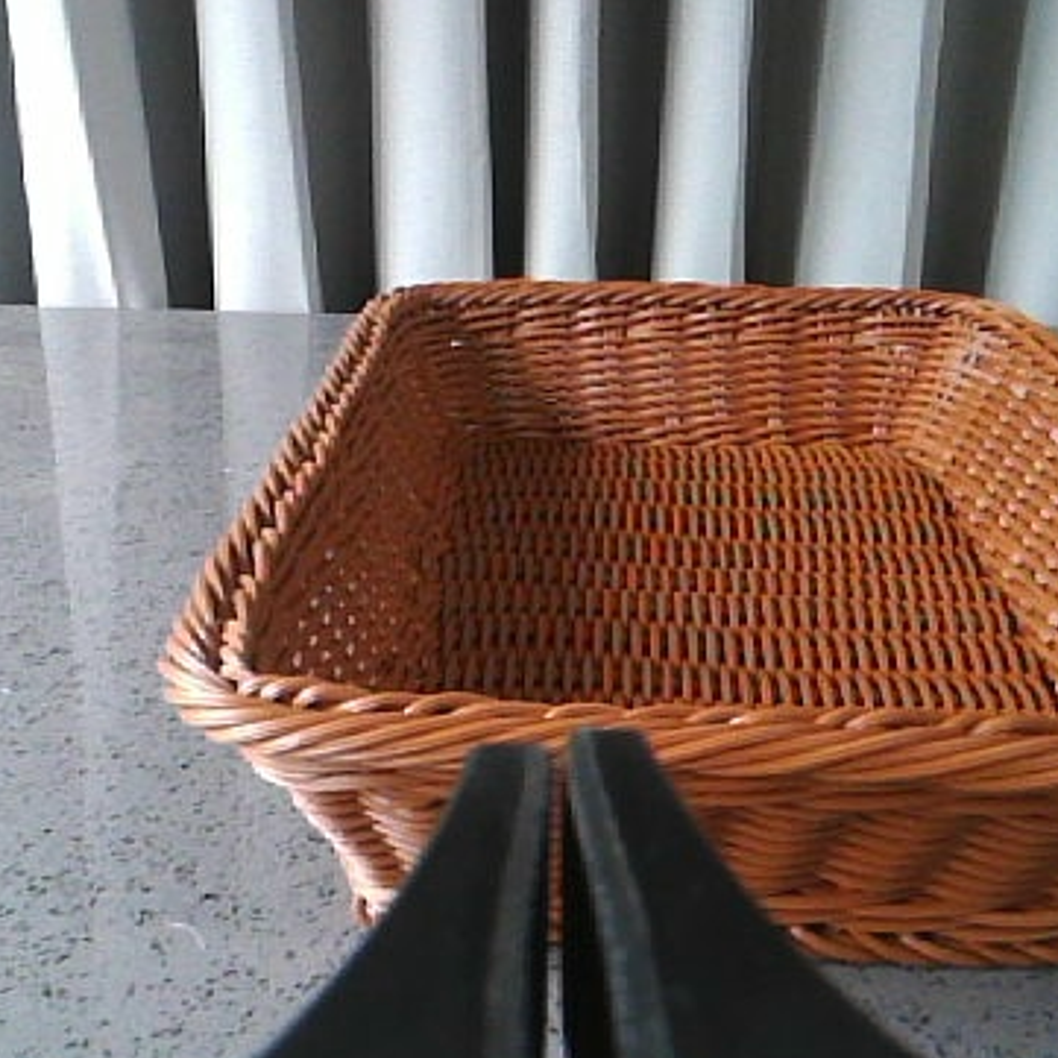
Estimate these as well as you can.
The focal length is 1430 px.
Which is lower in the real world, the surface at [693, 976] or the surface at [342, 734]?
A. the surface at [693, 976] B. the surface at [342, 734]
B. the surface at [342, 734]
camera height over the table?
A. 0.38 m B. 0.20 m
B. 0.20 m
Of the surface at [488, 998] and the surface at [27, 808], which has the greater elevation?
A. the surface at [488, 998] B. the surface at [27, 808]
A. the surface at [488, 998]
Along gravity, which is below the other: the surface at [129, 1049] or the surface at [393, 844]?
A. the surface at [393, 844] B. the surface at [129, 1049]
B. the surface at [129, 1049]
